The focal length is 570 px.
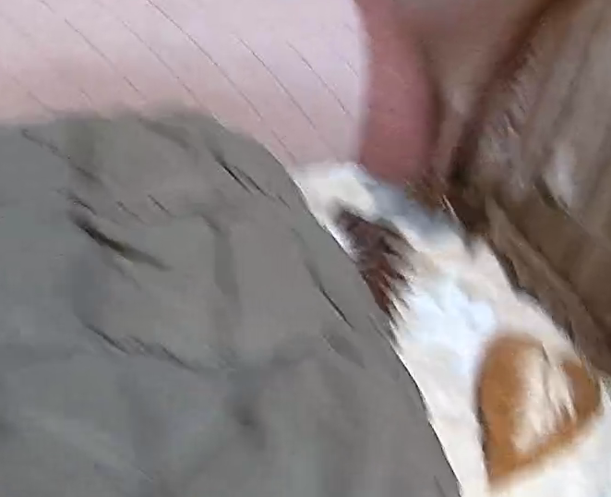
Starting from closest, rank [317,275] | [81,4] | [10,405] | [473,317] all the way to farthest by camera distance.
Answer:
[10,405] → [317,275] → [473,317] → [81,4]

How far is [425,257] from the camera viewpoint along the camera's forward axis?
439 mm

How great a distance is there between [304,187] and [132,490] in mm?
397

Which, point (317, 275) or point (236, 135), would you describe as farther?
point (236, 135)

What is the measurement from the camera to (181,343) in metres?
0.165

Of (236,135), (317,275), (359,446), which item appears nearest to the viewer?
(359,446)

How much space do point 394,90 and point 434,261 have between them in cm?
22.3

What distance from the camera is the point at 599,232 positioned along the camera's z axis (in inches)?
18.46

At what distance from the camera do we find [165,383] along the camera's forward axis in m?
0.151

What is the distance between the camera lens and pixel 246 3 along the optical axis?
1.680 ft

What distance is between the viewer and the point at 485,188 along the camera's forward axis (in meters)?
0.573

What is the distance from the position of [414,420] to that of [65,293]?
0.112 meters

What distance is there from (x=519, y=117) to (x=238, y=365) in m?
0.500

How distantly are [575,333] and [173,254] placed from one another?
356mm

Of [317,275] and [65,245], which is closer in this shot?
[65,245]

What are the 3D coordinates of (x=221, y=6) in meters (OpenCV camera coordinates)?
(-0.065, -0.231, 0.501)

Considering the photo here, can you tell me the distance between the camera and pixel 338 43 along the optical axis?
54.6 centimetres

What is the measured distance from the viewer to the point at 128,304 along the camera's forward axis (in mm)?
168

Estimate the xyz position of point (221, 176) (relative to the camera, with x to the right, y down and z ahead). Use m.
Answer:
(-0.036, -0.032, 0.251)

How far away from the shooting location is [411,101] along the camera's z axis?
0.590 meters

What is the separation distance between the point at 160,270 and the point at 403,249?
28.0 cm

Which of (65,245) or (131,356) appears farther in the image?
(65,245)

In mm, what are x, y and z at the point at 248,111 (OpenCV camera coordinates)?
(-48, -129, 521)
